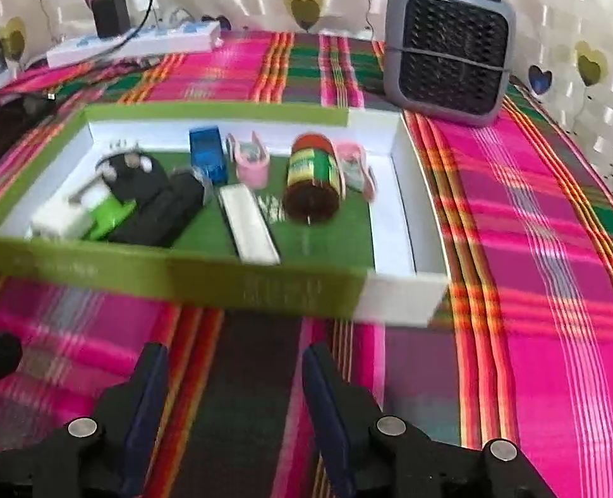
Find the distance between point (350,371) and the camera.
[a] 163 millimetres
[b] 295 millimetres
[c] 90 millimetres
a
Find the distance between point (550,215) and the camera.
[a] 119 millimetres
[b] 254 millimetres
b
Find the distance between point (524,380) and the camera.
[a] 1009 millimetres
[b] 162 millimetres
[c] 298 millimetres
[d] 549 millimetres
b
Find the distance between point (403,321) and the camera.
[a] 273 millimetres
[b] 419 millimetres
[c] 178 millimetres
c
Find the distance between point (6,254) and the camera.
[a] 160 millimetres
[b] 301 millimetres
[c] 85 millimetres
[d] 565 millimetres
a
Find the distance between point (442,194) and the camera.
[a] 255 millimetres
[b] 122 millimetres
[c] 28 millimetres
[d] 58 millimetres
a
